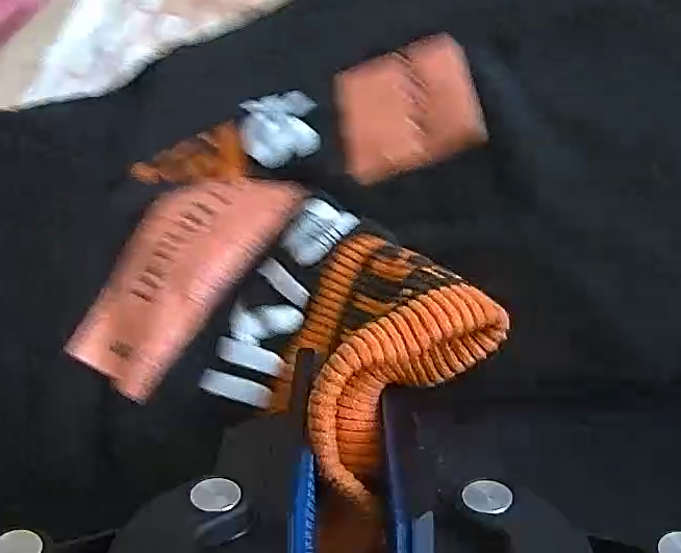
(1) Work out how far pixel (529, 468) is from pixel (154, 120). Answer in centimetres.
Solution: Around 20 cm, point to point.
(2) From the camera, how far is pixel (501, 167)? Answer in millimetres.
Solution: It's about 164 mm away.
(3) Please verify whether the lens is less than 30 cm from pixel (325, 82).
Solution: Yes
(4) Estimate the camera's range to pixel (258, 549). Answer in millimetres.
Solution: About 75 mm.
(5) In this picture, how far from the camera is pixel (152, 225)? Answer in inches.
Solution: Maybe 7 in.
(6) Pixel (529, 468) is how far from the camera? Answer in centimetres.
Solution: Around 12 cm.
